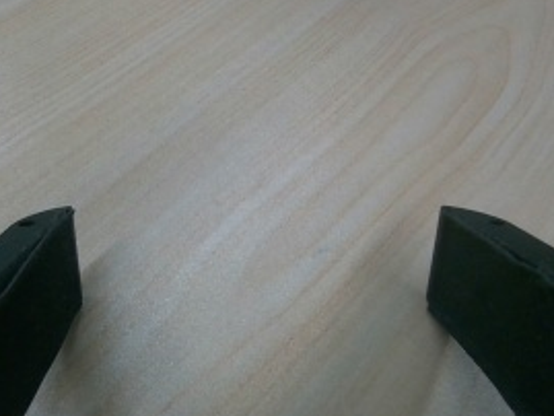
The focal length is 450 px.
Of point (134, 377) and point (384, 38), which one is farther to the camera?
point (384, 38)

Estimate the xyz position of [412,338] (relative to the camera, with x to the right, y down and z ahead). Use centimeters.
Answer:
(3.0, 3.0, 10.7)

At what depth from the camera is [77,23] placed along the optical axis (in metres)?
0.142

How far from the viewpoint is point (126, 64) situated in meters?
0.136

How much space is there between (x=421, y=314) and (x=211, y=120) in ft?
0.247

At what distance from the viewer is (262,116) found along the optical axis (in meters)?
0.132

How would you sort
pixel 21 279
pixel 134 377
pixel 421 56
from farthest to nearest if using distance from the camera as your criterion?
1. pixel 421 56
2. pixel 134 377
3. pixel 21 279

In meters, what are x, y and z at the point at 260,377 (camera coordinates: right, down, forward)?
(-0.004, 0.037, 0.097)

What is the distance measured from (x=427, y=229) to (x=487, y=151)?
34mm

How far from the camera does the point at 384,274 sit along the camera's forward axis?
0.114 metres

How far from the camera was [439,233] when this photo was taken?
0.303 feet

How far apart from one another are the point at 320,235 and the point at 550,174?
70 millimetres

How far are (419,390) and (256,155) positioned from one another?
0.069m

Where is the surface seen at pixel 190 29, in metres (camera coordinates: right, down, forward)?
(-0.029, -0.060, 0.147)

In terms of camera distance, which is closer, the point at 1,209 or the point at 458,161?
the point at 1,209

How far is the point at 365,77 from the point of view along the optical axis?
0.145 meters

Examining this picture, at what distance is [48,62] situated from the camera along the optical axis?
0.132 metres

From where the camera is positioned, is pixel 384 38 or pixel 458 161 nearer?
pixel 458 161

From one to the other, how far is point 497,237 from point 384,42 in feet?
0.316

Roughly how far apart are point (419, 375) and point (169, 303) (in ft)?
0.189

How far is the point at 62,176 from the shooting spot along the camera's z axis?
0.114 meters

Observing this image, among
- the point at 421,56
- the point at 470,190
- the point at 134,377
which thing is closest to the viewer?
the point at 134,377

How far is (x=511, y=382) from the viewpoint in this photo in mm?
76
